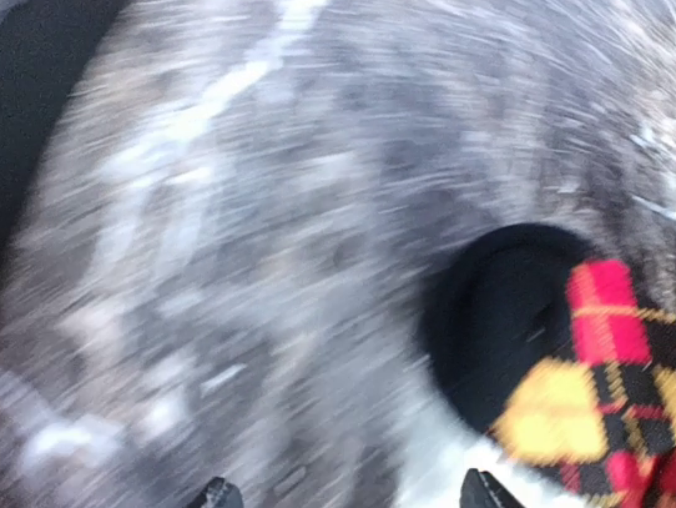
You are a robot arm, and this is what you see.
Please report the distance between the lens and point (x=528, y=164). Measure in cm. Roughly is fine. 15 centimetres
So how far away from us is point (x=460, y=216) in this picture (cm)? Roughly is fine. 14 centimetres
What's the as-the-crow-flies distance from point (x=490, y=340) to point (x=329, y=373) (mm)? 49 millimetres
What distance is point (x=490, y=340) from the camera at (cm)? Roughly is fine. 12 centimetres
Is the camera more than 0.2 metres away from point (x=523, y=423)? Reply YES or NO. NO
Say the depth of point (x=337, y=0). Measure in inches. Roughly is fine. 6 inches
